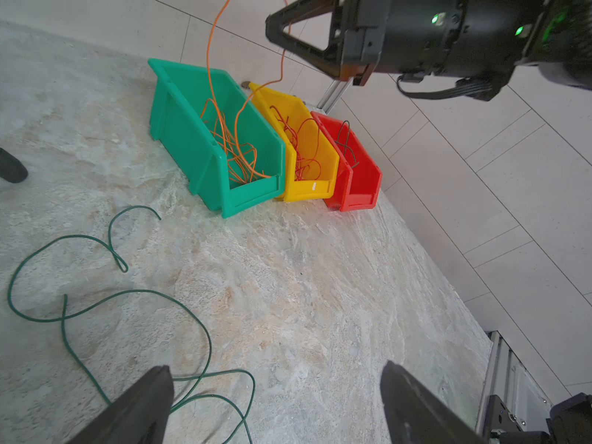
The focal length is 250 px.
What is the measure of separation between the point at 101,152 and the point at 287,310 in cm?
26.9

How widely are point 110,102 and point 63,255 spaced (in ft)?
0.689

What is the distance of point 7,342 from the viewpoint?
148 millimetres

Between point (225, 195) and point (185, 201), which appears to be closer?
point (225, 195)

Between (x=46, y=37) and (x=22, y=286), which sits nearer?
(x=22, y=286)

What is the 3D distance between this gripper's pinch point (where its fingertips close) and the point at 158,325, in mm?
164

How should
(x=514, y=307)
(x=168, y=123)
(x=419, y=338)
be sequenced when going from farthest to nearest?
1. (x=514, y=307)
2. (x=419, y=338)
3. (x=168, y=123)

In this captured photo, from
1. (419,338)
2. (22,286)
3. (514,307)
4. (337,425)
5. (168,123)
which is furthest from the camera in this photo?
(514,307)

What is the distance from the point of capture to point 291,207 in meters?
0.411

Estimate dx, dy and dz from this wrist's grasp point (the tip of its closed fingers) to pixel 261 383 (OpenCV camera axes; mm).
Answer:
(-27, 91, 138)

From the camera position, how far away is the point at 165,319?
0.212 metres

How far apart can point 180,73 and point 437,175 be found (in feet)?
1.968

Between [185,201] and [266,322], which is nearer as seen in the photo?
[266,322]

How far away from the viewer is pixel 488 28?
0.214 meters

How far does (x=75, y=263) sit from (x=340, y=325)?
29.9cm

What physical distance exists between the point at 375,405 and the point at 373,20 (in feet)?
1.195

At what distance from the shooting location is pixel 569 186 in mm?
513

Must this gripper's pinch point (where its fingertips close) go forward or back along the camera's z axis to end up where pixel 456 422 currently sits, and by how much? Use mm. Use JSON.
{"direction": "back", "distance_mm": 29}

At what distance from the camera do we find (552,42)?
0.200 metres

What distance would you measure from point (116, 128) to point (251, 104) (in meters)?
0.171

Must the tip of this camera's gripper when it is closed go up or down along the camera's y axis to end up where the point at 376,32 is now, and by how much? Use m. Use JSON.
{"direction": "up", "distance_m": 0.194}

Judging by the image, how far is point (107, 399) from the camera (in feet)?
0.531

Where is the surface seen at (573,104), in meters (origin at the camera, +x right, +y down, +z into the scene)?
(0.499, -0.198, 0.497)

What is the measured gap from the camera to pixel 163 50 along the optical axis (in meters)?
0.431

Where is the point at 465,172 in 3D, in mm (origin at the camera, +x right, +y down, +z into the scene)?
(387, -105, 608)

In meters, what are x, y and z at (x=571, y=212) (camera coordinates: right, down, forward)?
(0.524, -0.016, 0.515)

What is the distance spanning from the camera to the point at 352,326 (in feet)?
1.127
